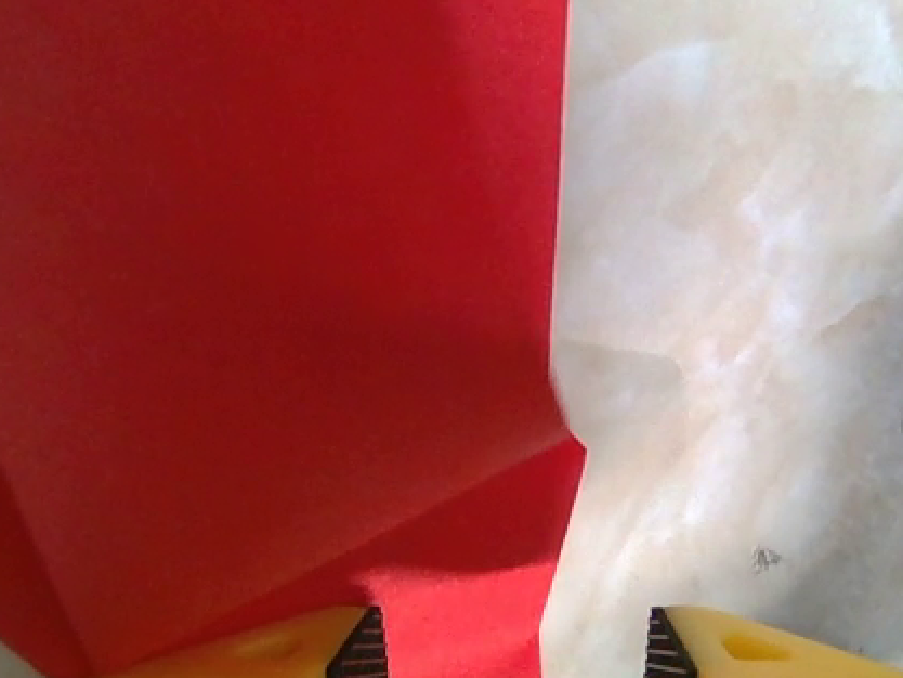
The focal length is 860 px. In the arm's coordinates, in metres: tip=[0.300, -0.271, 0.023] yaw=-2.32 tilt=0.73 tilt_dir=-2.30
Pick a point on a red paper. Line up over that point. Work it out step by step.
Red paper: at (193, 128)
Spot straight below the gripper: (459, 600)
Error right in the image: about -0.023 m
Error up in the image: about 0.058 m
Image right, in the arm's axes = (cos(yaw), sin(yaw)) = (cos(-2.32), sin(-2.32)) = (-0.681, -0.732)
Image up, in the arm's axes = (-sin(yaw), cos(yaw)) = (0.732, -0.681)
Move = error right * image right + error up * image up = -0.023 * (-0.681, -0.732) + 0.058 * (0.732, -0.681) = (0.058, -0.023) m
Target = tip + move = (0.300, -0.271) + (0.058, -0.023) = (0.358, -0.294) m
Length of the move = sqrt(0.058^2 + (-0.023)^2) = 0.062 m
Lined up already (within 0.02 m)? 0.062 >= 0.02, so no
